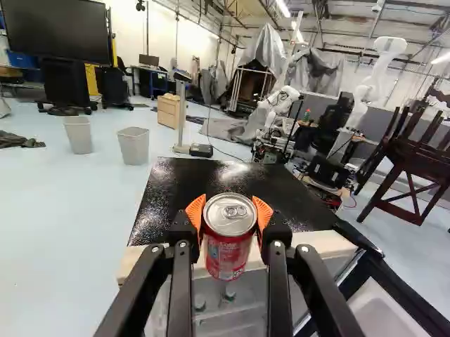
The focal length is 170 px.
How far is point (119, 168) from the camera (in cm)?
184.6
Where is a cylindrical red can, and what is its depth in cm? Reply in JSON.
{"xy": [228, 212], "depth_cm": 17.1}
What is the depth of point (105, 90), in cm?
377.9
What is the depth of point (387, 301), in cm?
29.0
